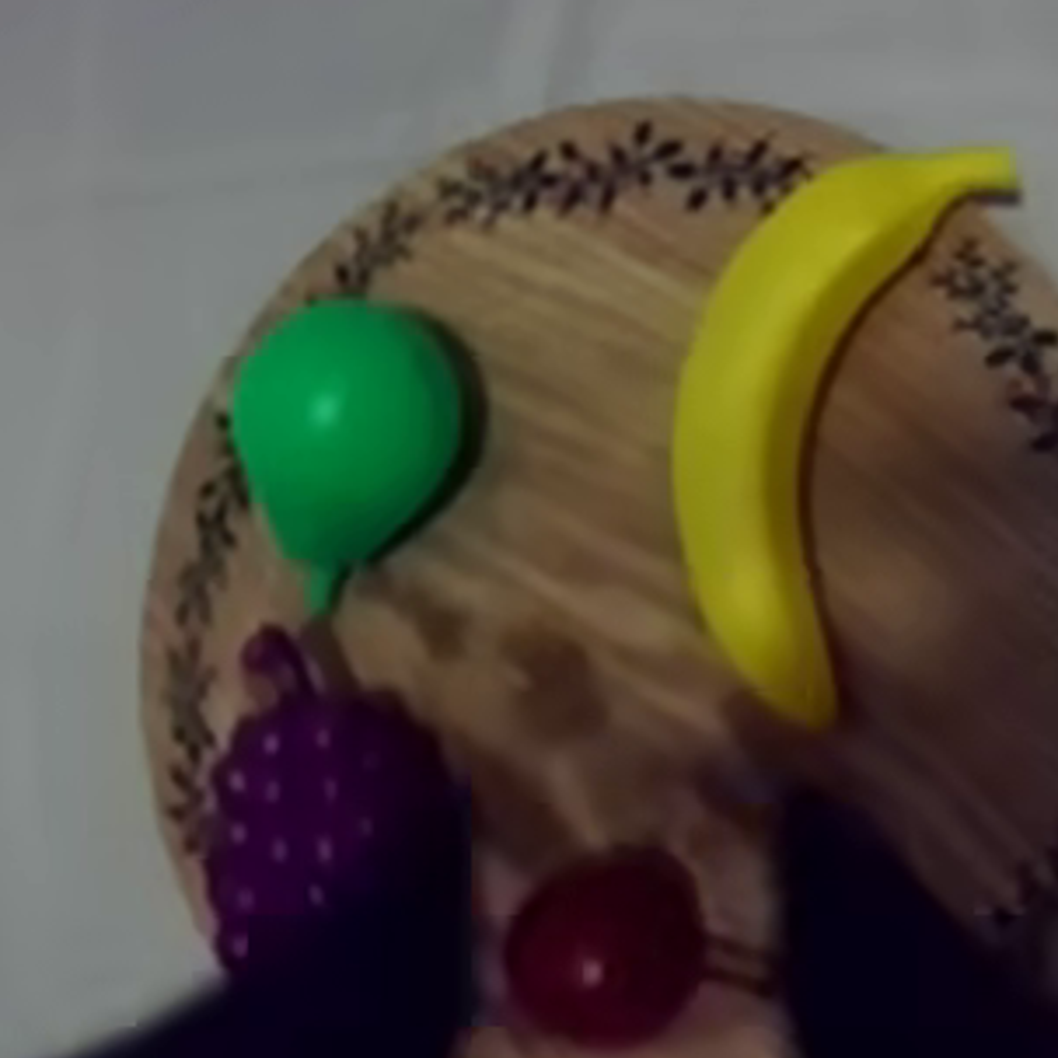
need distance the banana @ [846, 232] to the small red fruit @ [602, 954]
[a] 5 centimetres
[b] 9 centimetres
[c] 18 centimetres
[c]
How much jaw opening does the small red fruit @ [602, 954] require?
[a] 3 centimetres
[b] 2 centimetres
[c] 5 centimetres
[c]
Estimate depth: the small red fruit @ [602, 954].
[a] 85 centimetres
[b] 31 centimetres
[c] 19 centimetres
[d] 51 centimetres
[b]
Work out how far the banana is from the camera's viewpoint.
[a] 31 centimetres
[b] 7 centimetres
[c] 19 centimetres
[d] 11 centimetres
[a]
